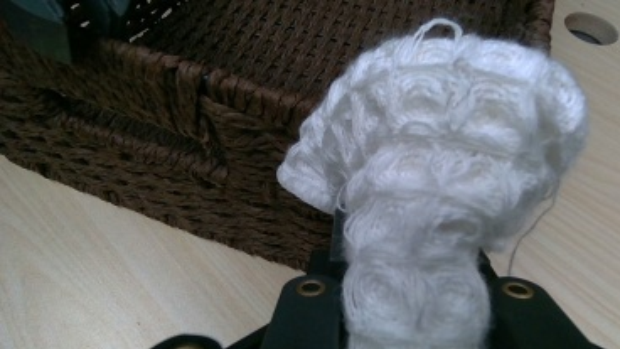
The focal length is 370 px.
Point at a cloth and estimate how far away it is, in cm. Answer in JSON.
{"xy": [428, 194], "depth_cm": 6.7}
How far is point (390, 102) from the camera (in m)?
0.07
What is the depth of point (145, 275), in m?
0.19
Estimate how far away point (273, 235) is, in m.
0.17
